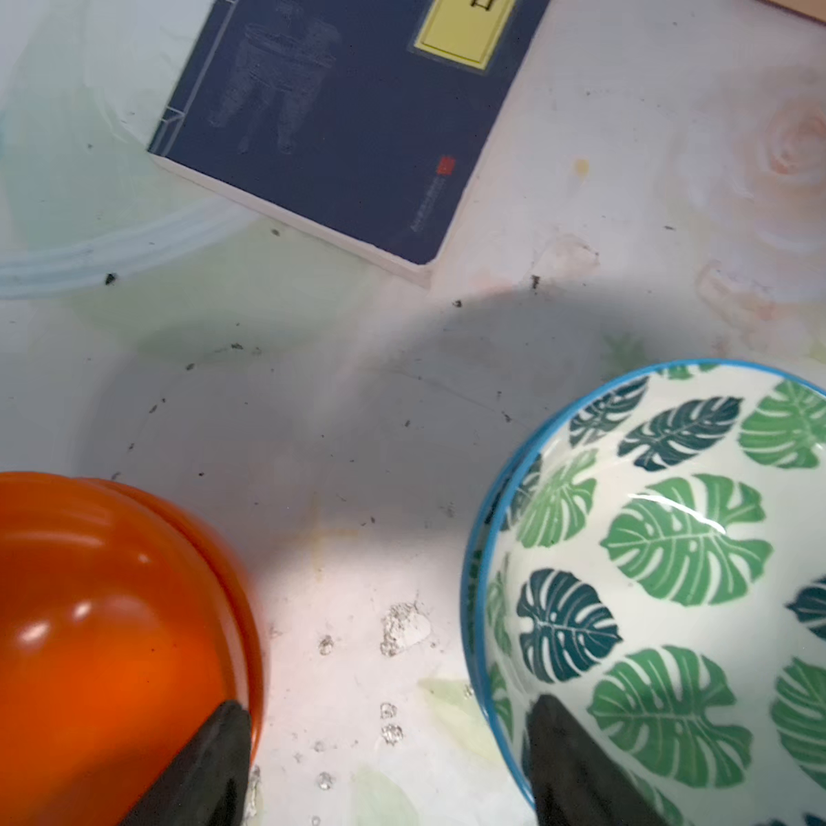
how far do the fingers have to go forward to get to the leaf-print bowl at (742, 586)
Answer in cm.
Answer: Looks like 5.3 cm.
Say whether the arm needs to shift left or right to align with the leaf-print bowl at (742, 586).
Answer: Confirmed: right.
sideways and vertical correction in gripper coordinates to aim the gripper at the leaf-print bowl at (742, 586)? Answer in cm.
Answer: Shift 11.7 cm to the right and 2.3 cm down.
